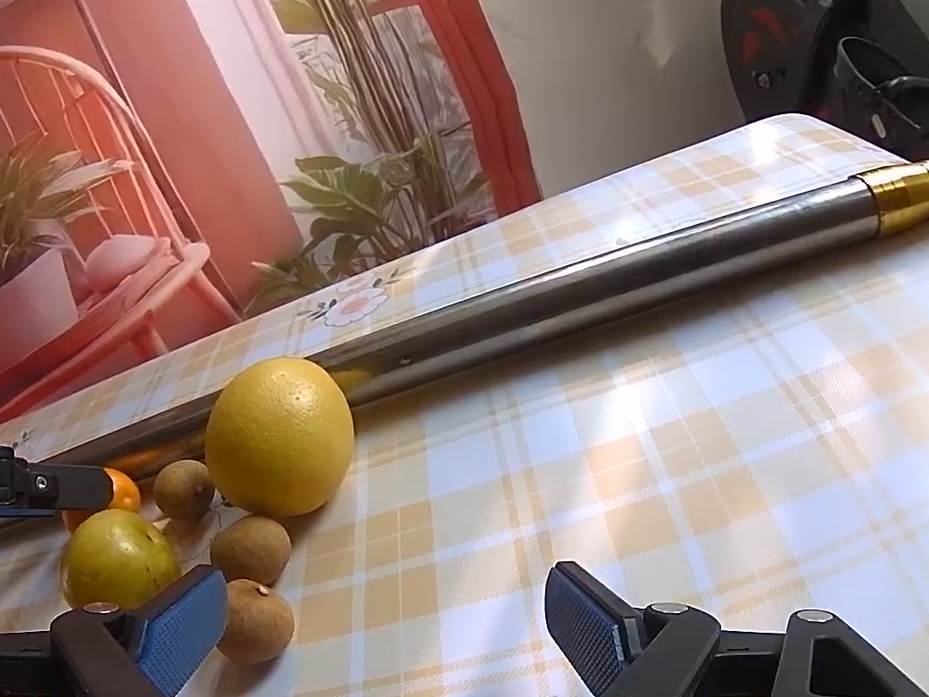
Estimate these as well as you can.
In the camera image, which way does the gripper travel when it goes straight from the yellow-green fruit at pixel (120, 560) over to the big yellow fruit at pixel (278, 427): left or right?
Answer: right
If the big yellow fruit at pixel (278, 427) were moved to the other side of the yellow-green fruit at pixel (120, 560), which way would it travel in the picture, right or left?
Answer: left
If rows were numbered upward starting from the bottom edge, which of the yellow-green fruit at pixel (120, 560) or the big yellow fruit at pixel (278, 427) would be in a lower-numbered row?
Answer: the yellow-green fruit
